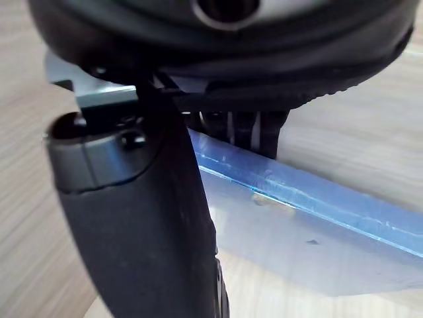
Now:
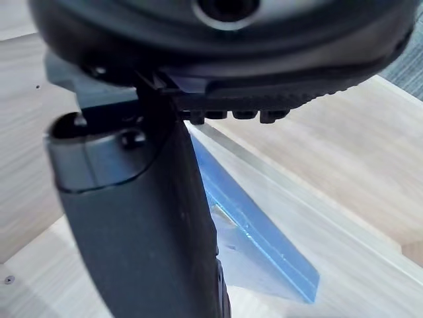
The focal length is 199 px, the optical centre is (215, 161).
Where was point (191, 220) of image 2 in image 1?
on the gripper
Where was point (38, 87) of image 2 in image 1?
hidden
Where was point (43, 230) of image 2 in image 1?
hidden
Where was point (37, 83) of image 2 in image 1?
hidden
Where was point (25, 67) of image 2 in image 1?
hidden
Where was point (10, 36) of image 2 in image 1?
out of view
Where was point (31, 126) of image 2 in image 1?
hidden
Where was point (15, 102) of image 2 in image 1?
[34, 82]
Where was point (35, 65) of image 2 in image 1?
hidden
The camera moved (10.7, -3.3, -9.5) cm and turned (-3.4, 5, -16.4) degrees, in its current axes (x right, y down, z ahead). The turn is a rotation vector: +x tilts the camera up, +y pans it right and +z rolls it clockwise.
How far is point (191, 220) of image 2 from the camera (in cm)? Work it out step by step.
Same point in image 1: it moves with the camera, so can't triangulate
Estimated depth ≈ 6.2 cm
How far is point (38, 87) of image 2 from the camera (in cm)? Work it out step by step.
Same point in image 1: hidden, so can't triangulate
Estimated depth ≈ 23.4 cm
